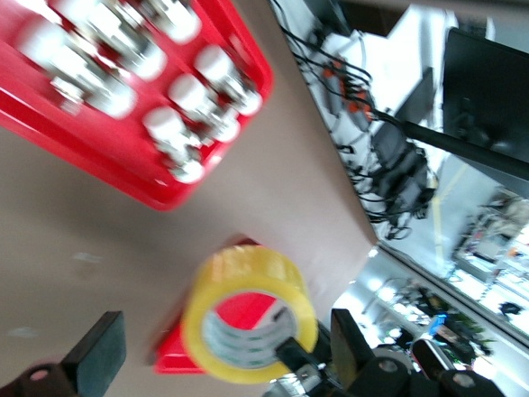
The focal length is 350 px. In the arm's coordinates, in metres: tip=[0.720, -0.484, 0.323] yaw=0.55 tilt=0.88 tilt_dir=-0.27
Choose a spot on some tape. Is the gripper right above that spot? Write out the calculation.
Tape: pixel (231, 281)
Spot straight below the gripper: (42, 96)
Error right in the picture: about 0.053 m
Error up in the picture: about -0.104 m
Picture right, in the arm's axes = (cos(yaw), sin(yaw)) = (cos(0.55), sin(0.55)) = (0.853, 0.523)
Picture up, in the arm's axes = (-sin(yaw), cos(yaw)) = (-0.523, 0.853)
Move = error right * picture right + error up * picture up = 0.053 * (0.853, 0.523) + (-0.104) * (-0.523, 0.853) = (0.100, -0.061) m
Target = tip + move = (0.720, -0.484) + (0.100, -0.061) = (0.820, -0.545) m
Length of the move = sqrt(0.100^2 + (-0.061)^2) = 0.117 m
Lined up (within 0.02 m)? 0.117 >= 0.02, so no
